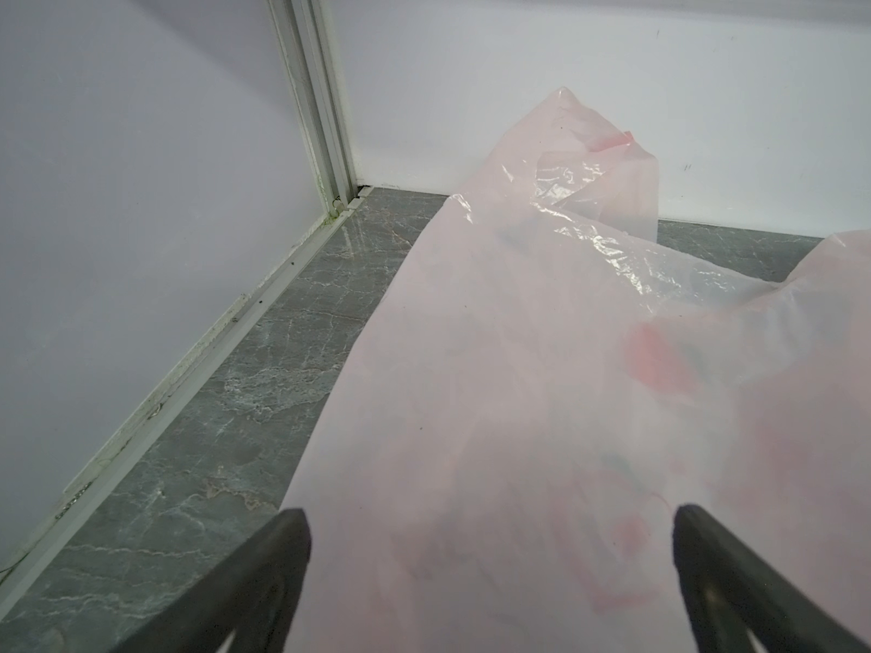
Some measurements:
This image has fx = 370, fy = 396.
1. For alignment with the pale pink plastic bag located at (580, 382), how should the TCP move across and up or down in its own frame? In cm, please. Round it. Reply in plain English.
Move 7 centimetres to the right and 6 centimetres down.
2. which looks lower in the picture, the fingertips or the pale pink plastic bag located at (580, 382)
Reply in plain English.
The fingertips are lower in the picture.
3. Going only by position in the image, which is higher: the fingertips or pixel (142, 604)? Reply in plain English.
The fingertips are higher in the image.
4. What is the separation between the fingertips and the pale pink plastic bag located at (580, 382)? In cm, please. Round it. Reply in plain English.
17 centimetres, roughly.
